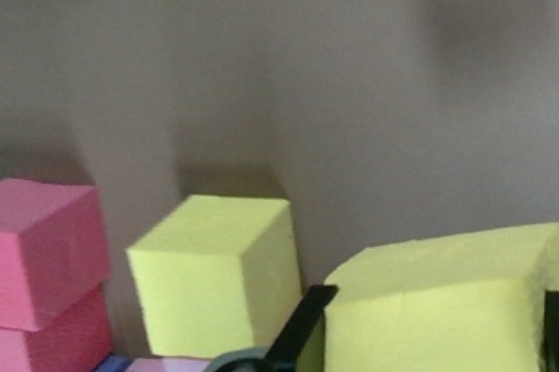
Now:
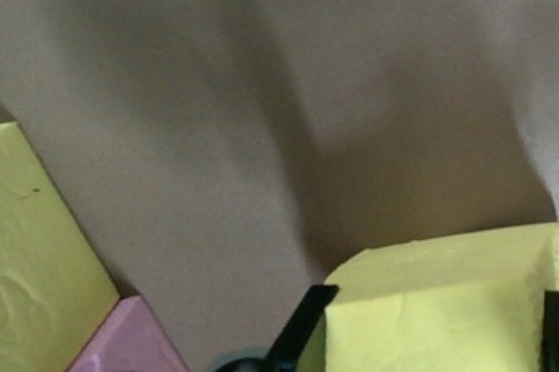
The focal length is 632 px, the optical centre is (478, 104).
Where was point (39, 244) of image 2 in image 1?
[284, 264]
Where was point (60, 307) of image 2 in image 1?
[284, 296]
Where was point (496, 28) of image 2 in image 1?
hidden
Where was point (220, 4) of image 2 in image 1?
[405, 181]
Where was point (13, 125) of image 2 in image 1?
[288, 203]
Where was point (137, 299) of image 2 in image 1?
hidden
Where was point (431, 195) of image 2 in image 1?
hidden
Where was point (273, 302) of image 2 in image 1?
hidden
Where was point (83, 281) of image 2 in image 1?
[292, 285]
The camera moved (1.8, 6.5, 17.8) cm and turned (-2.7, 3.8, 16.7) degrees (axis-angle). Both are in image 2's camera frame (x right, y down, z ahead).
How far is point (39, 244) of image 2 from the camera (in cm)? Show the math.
Same point in image 1: (284, 264)
Lens distortion: small
Corrected for the turn = (284, 264) rotated by (2.7, -3.8, -16.7) degrees = (291, 291)
Parallax in x = 291 - 39 = 252 px
Pixels from centre = 291 - 478 = -187 px
Depth = (focal length × move right - pixels from centre × move ahead) / parallax = (632 × 1.8 - (-187) × 17.8) / 252 = (1137.6 - (-3328.6)) / 252 = 4466.2 / 252 = 17.7 cm
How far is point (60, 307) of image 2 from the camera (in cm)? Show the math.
Same point in image 1: (284, 296)
Lens distortion: small
Corrected for the turn = (284, 296) rotated by (2.7, -3.8, -16.7) degrees = (301, 321)
Parallax in x = 301 - 60 = 241 px
Pixels from centre = 301 - 478 = -177 px
Depth = (focal length × move right - pixels from centre × move ahead) / parallax = (632 × 1.8 - (-177) × 17.8) / 241 = (1137.6 - (-3150.6)) / 241 = 4288.2 / 241 = 17.8 cm
